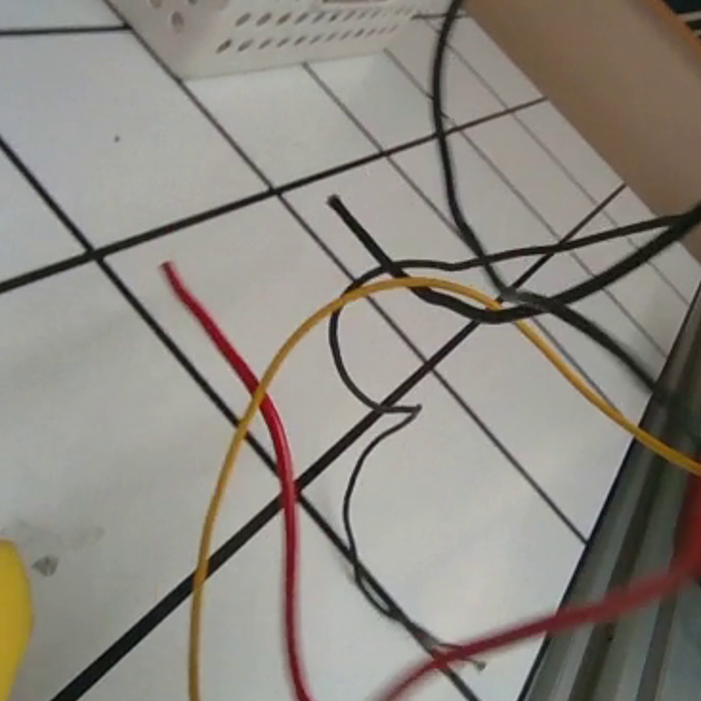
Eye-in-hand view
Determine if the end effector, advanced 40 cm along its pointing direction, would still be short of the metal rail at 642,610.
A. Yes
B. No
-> B
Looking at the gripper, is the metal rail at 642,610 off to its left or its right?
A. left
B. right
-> B
